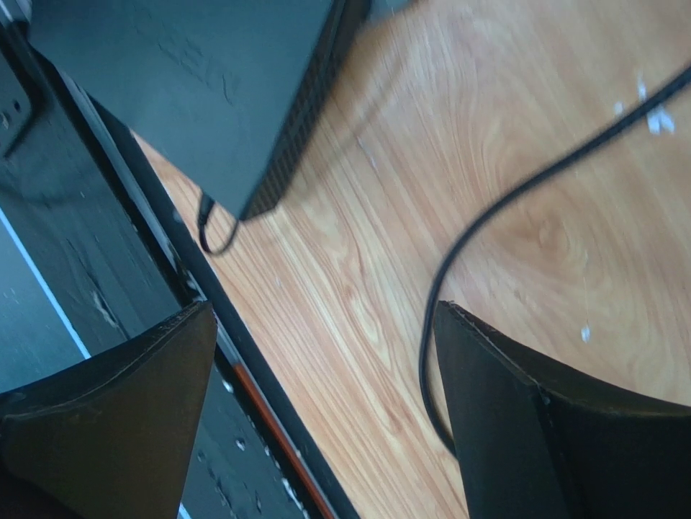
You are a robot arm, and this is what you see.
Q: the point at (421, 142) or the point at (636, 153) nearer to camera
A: The point at (636, 153) is in front.
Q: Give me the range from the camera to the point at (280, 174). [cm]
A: I'd say 19.8 centimeters.
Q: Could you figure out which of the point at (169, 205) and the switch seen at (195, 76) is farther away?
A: The more distant is the point at (169, 205).
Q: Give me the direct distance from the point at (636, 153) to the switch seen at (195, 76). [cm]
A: Best guess: 16.2 centimeters.
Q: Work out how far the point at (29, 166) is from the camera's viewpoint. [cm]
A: The camera is 30.0 centimeters from the point at (29, 166).
